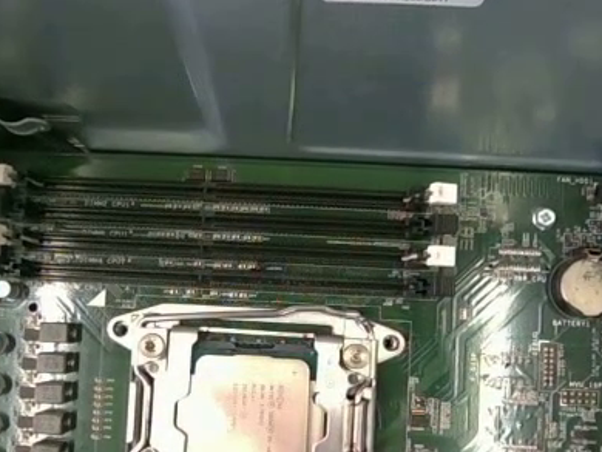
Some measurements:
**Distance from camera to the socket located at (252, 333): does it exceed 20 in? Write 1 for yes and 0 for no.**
0

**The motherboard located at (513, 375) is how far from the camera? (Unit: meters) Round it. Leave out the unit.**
0.21

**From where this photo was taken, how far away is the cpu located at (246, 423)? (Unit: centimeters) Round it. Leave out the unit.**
20

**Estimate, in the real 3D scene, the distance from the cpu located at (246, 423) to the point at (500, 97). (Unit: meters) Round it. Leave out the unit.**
0.12

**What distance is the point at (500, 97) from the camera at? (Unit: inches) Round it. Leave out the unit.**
7

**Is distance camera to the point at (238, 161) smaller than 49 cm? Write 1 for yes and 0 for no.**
1

